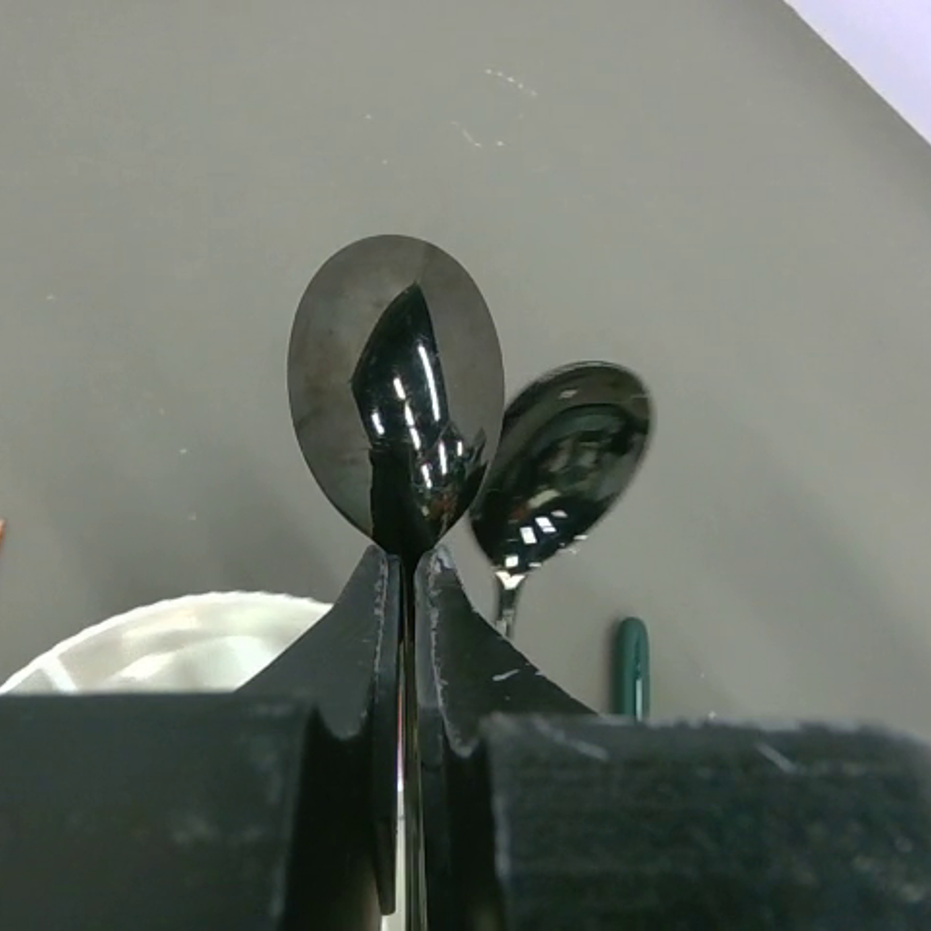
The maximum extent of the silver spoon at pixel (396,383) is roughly 5.6 cm.
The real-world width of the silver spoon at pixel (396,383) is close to 3.6 cm.
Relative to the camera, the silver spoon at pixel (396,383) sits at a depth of 12.8 cm.
